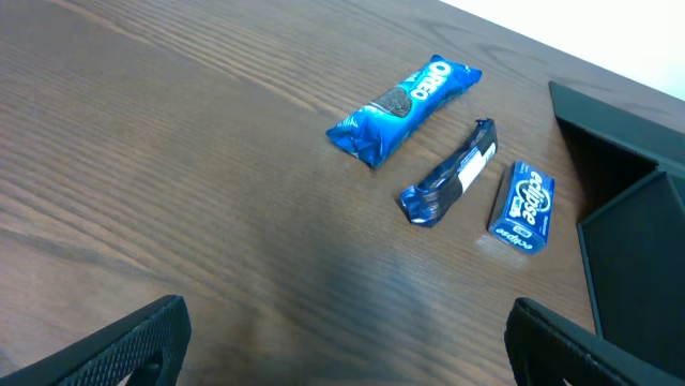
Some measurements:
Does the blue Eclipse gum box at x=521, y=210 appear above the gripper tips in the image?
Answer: Yes
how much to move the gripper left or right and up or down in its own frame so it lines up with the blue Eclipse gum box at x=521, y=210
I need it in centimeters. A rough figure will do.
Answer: right 14 / down 6
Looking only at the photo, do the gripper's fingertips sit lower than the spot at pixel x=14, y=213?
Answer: Yes
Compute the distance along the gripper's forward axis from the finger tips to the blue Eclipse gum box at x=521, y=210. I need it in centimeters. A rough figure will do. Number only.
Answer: 16
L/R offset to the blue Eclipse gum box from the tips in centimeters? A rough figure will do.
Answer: right 14
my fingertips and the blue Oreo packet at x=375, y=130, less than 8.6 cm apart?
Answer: No
